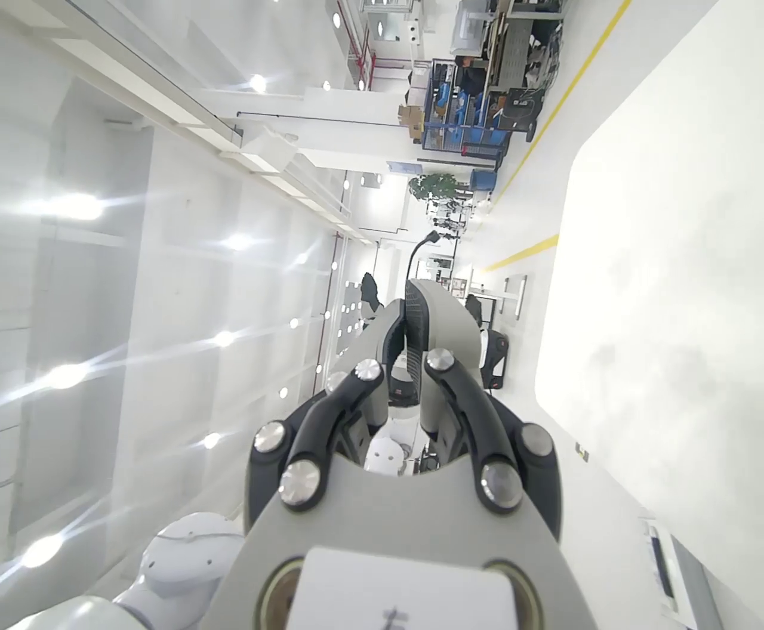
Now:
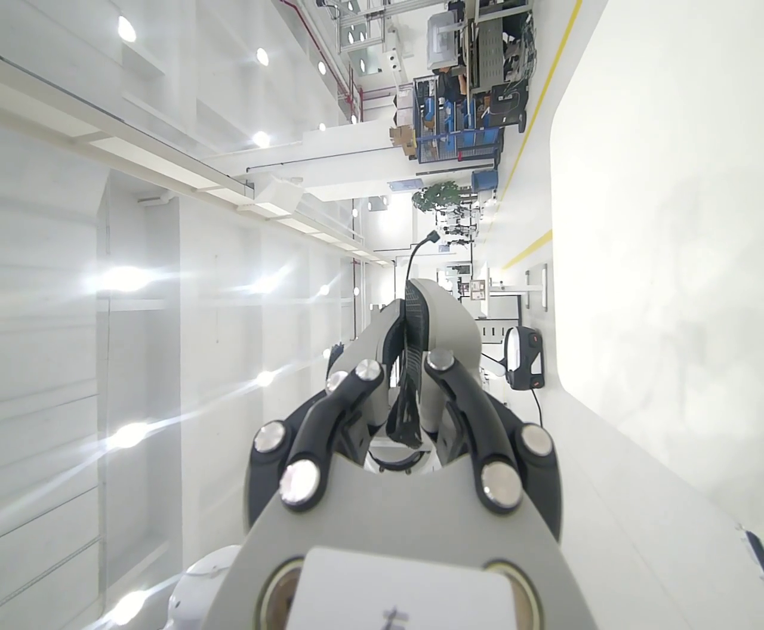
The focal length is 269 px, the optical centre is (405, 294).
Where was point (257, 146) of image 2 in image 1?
[253, 90]
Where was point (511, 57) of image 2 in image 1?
[533, 63]
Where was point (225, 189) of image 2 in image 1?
[209, 130]
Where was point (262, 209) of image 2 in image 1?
[248, 161]
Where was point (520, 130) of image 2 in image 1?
[527, 139]
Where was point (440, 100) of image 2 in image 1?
[455, 88]
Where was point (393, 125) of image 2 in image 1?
[403, 103]
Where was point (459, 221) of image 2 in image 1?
[450, 215]
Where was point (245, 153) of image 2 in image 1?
[237, 94]
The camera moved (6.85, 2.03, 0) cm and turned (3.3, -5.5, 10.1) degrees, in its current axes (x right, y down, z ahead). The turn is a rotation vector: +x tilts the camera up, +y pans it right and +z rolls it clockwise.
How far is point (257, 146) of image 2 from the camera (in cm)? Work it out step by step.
In image 1: (253, 90)
Lens distortion: small
Corrected for the turn = (253, 90) rotated by (-3.3, 5.5, -10.1) degrees = (261, 147)
Disparity in x = 261 - 257 = 4 px, too small to triangulate
Depth ≈ 483.9 cm
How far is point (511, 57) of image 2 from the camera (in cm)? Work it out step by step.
In image 1: (533, 63)
Lens distortion: small
Corrected for the turn = (533, 63) rotated by (-3.3, 5.5, -10.1) degrees = (517, 59)
Disparity in x = 517 - 511 = 6 px, too small to triangulate
Depth ≈ 336.3 cm
